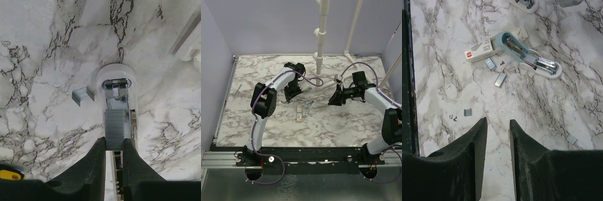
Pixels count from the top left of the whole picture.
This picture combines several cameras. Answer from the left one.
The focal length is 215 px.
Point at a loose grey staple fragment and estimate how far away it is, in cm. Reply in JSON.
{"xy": [81, 95], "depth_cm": 15.9}
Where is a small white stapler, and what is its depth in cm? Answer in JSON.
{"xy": [116, 70], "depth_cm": 13.5}
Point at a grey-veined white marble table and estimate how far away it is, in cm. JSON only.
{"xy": [14, 48], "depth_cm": 12.4}
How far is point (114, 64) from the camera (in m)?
0.138
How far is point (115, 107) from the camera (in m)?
0.144
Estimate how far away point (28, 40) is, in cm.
12.1
